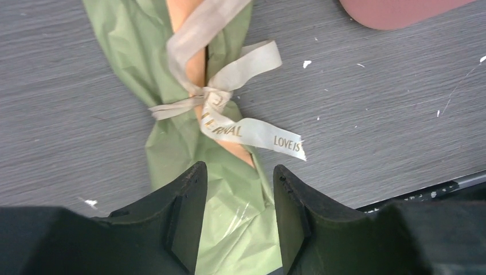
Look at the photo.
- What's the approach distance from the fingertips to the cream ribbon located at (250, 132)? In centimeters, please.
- Approx. 7.0 cm.
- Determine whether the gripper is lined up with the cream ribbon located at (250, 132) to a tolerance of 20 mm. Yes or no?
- No.
